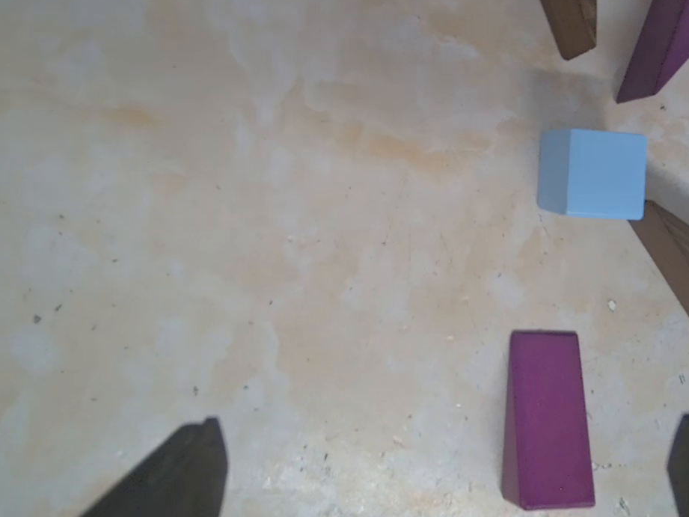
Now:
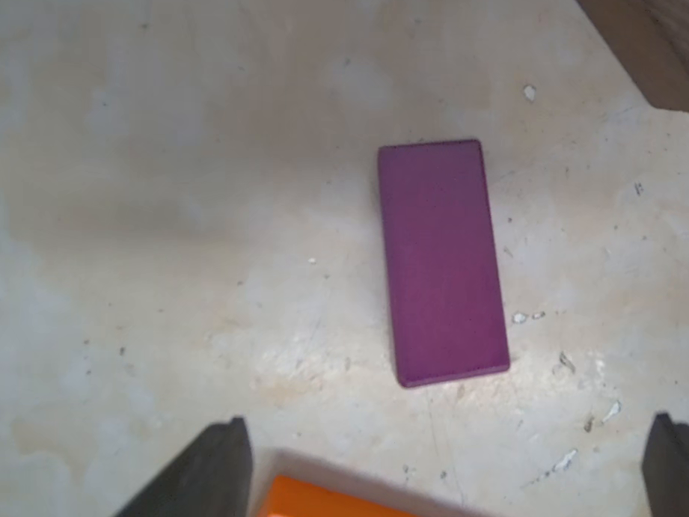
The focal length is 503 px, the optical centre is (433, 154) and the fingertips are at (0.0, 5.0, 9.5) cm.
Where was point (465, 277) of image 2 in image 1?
[565, 431]
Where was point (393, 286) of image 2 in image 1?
[513, 430]
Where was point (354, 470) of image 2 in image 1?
out of view
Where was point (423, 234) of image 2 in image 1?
[538, 396]
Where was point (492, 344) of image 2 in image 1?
[581, 484]
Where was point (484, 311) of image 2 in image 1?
[575, 457]
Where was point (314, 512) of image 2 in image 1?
out of view
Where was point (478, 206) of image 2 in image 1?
[574, 379]
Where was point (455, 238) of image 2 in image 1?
[559, 402]
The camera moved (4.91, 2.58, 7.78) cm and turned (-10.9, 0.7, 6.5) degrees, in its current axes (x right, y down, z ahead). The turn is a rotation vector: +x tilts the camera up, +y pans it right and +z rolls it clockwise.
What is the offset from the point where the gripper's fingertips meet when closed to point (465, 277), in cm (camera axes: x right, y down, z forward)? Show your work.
Same point in image 1: (565, 431)
Lens distortion: small
Corrected for the turn = (565, 431) rotated by (10.9, -0.7, -6.5) degrees = (572, 302)
Shift in x = 572 − 465 = 107 px
Pixels from centre = 572 − 433 = 139 px
Depth = (focal length × move right − pixels from centre × move ahead) ÷ shift = (503 × 4.91 − 139 × 7.78) ÷ 107 = (2469.73 − 1081.42) ÷ 107 = 1388.31 ÷ 107 = 13.0 cm
Right of the camera ≈ 0.8 cm
Down from the camera ≈ 3.0 cm
From the fingertips = (right, down, depth) − fingertips = (0.8, 3.0, 13.0) − (0.0, 5.0, 9.5) = (0.8, -2.0, 3.5) cm
Would the fingertips close on that exact spot? no
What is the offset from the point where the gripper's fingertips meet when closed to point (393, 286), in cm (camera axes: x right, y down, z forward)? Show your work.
Same point in image 1: (513, 430)
Lens distortion: small
Corrected for the turn = (513, 430) rotated by (10.9, -0.7, -6.5) degrees = (524, 306)
Shift in x = 524 − 393 = 131 px
Pixels from centre = 524 − 433 = 91 px
Depth = (focal length × move right − pixels from centre × move ahead) ÷ shift = (503 × 4.91 − 91 × 7.78) ÷ 131 = (2469.73 − 707.98) ÷ 131 = 1761.75 ÷ 131 = 13.4 cm
Right of the camera ≈ -1.1 cm
Down from the camera ≈ 3.3 cm
From the fingertips = (right, down, depth) − fingertips = (-1.1, 3.3, 13.4) − (0.0, 5.0, 9.5) = (-1.1, -1.7, 3.9) cm
Would the fingertips close on that exact spot? no
